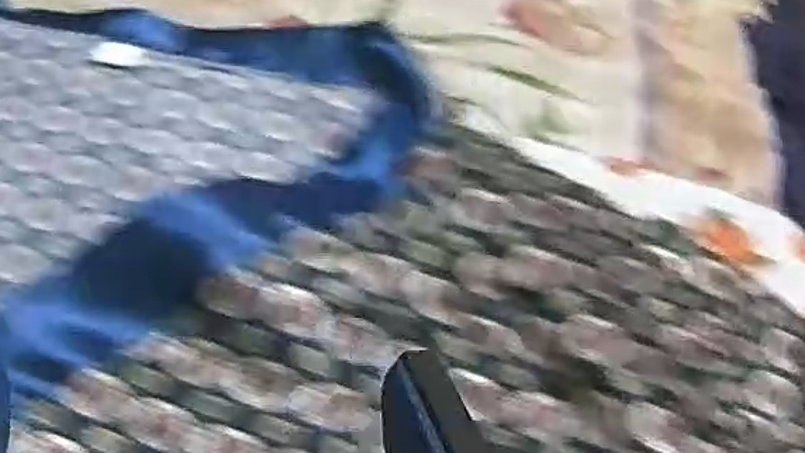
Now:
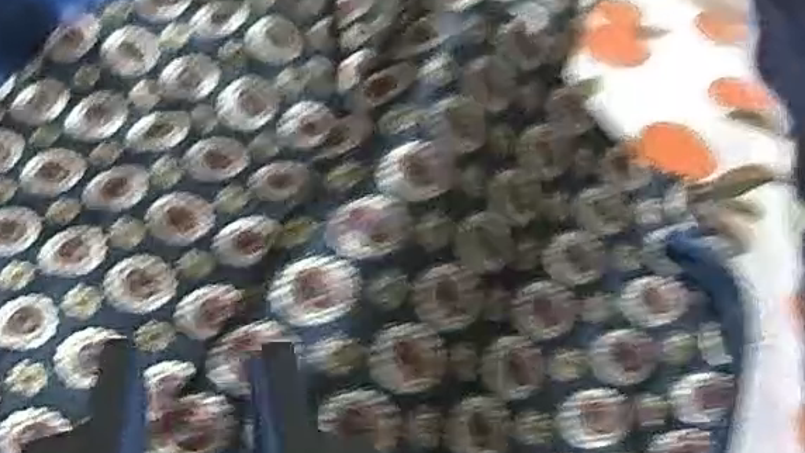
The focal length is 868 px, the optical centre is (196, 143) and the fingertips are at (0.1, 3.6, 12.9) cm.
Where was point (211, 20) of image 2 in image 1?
[373, 275]
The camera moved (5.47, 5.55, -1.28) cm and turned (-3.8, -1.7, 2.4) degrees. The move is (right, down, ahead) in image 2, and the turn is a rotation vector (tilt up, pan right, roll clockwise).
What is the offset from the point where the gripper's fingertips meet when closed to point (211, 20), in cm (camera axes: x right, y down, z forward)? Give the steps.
In image 1: (373, 275)
Lens distortion: small
With the camera's turn undone = (373, 275) rotated by (3.8, 1.7, -2.4) degrees = (403, 209)
Shift in x = 403 − 211 = 192 px
Pixels from centre = 403 − 196 = 207 px
Depth = (focal length × move right − pixels from centre × move ahead) ÷ shift = (868 × 5.47 − 207 × (-1.28)) ÷ 192 = (4747.96 − (-264.96)) ÷ 192 = 5012.92 ÷ 192 = 26.1 cm
Right of the camera = (x − centre x) × depth ÷ focal length = (211 − 196) × 26.1 ÷ 868 = 0.5 cm
Down from the camera = (y − centre y) × depth ÷ focal length = (20 − 143) × 26.1 ÷ 868 = -3.7 cm
From the fingertips = (right, down, depth) − fingertips = (0.5, -3.7, 26.1) − (0.1, 3.6, 12.9) = (0.4, -7.3, 13.2) cm
Would the fingertips close on that exact spot? no
